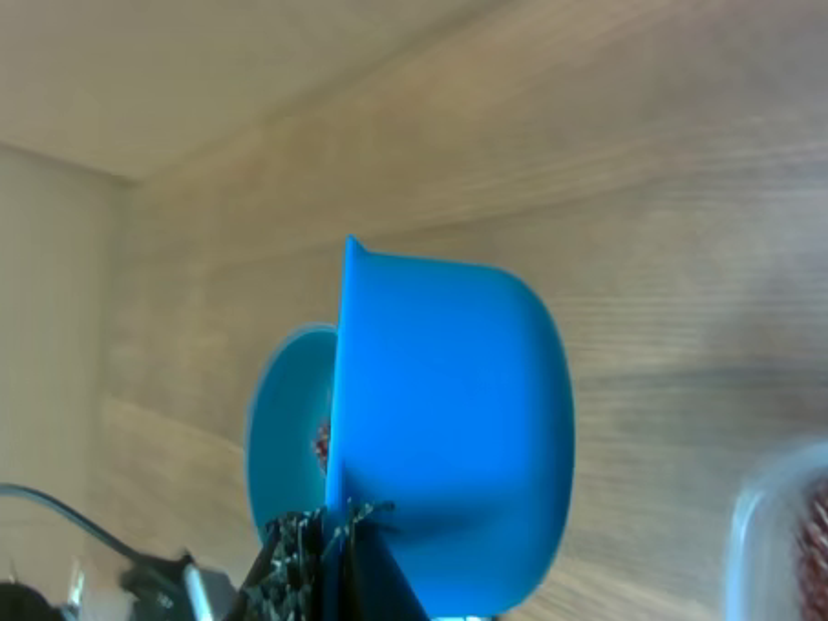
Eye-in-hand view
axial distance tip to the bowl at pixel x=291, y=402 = 30 cm
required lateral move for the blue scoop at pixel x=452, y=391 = Right
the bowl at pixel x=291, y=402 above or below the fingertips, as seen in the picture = Above
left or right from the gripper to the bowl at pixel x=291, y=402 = Left
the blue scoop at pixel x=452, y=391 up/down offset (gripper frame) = Up: 2 cm
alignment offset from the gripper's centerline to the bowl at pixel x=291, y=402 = Left: 4 cm, down: 16 cm
